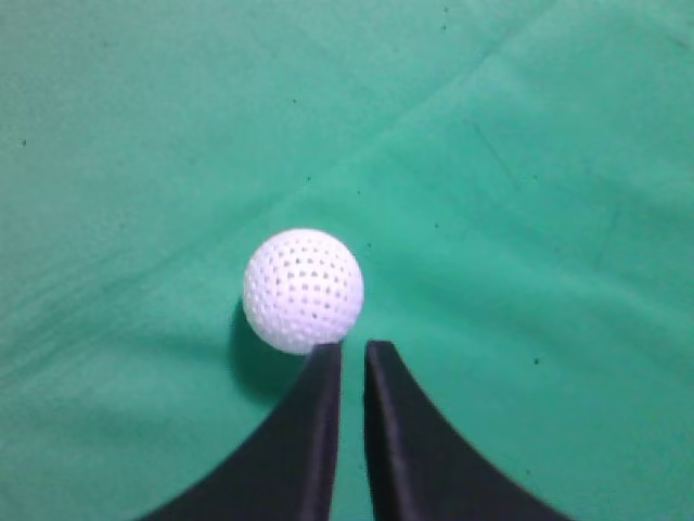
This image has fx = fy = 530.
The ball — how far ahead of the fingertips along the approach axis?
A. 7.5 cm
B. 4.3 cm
B
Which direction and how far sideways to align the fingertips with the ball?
Left 1.6 cm.
